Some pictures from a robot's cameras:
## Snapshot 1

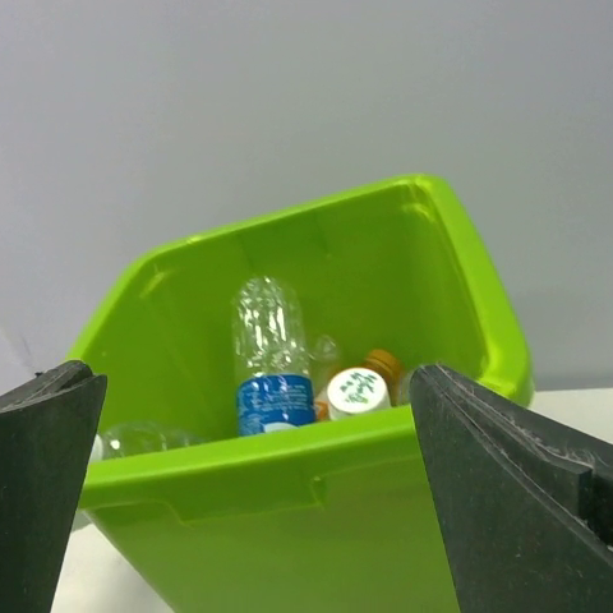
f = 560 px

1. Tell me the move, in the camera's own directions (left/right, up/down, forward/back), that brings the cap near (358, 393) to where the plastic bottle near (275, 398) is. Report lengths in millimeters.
Left: 37 mm, down: 32 mm, forward: 171 mm
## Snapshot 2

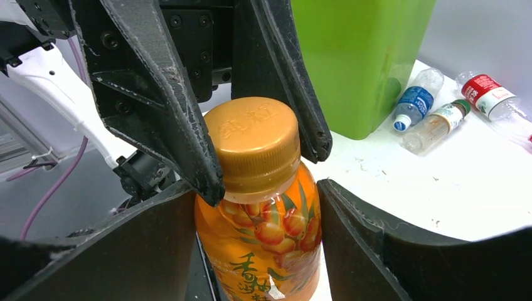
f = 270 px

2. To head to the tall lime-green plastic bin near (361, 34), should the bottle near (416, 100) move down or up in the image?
Up
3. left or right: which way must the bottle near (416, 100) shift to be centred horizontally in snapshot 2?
Left
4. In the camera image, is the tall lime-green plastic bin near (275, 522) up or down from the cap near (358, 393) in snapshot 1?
Down
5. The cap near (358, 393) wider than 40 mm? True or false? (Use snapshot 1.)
False
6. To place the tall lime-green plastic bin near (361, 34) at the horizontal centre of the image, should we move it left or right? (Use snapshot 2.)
Left
